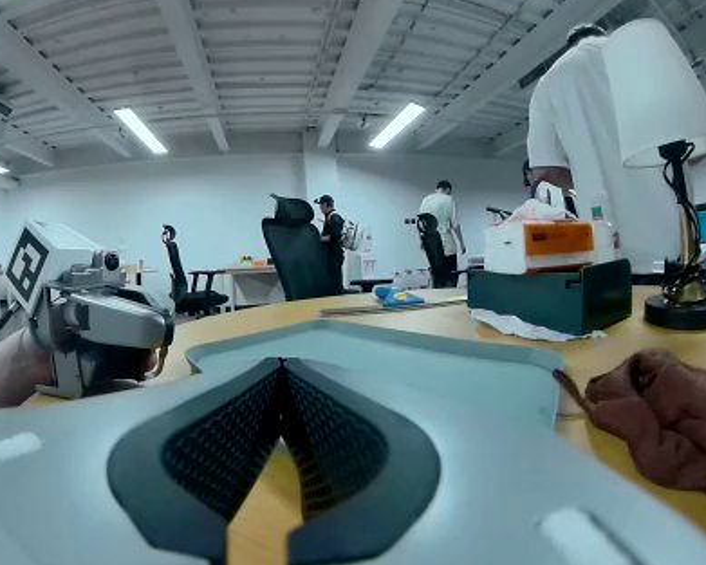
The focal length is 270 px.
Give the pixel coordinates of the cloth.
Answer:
[688, 425]

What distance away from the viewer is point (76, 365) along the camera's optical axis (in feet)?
0.54

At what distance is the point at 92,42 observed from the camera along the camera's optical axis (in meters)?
1.12

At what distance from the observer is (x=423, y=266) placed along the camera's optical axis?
16.206 ft

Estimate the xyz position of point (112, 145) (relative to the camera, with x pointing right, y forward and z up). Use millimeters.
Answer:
(-3458, 2649, 1917)

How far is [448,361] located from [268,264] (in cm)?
365.2

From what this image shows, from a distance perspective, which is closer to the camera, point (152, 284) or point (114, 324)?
point (114, 324)

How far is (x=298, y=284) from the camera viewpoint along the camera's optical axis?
133.9cm

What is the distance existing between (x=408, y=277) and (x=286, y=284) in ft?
12.38

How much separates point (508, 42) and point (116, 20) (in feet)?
13.51

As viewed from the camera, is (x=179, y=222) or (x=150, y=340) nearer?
(x=150, y=340)

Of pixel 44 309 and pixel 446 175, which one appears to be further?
pixel 446 175

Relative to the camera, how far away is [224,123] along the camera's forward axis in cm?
332.8

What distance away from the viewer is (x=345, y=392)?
8.7 cm

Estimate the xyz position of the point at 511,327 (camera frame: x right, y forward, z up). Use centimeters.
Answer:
(21.6, 37.0, -6.6)

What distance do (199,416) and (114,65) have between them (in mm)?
3523

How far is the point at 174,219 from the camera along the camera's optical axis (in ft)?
11.33

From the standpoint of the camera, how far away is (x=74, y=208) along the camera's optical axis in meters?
2.80
